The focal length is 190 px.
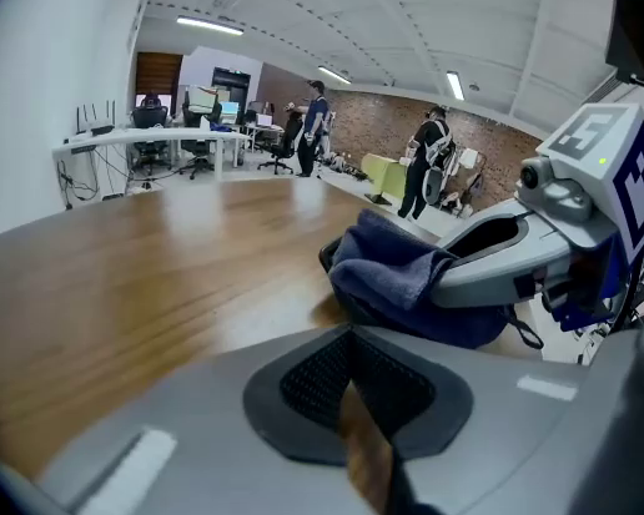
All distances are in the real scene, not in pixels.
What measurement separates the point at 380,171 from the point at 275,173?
1815 mm

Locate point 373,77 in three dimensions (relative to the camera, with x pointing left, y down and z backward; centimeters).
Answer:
(-125.4, -475.2, -352.6)

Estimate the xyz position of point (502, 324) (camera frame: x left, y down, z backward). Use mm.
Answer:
(-127, 54, -98)

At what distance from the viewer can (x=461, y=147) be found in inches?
124.58

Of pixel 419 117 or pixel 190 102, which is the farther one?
pixel 419 117

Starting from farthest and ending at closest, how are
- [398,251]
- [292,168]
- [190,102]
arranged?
[292,168] > [190,102] > [398,251]

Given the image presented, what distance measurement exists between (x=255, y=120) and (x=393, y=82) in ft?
12.342

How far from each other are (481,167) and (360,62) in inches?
148.81

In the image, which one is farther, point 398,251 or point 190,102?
point 190,102

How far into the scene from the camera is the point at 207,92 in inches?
62.78

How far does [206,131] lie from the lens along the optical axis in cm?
108.5

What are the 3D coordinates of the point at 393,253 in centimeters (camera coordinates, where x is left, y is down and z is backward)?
(-5.1, -0.2, -12.7)

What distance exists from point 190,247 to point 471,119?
540.5 cm

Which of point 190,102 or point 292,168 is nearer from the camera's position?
point 190,102

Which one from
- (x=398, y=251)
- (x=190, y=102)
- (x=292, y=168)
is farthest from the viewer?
(x=292, y=168)

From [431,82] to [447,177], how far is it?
2.361 meters

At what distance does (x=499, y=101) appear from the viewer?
2096 mm

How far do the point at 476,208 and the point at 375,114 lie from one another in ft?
12.119

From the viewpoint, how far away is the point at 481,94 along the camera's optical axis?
2.236 m

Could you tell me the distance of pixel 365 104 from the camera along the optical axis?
4210 millimetres

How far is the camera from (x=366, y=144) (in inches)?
180.23

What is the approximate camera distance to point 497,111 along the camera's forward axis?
92.62 inches

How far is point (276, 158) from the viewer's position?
3.040m
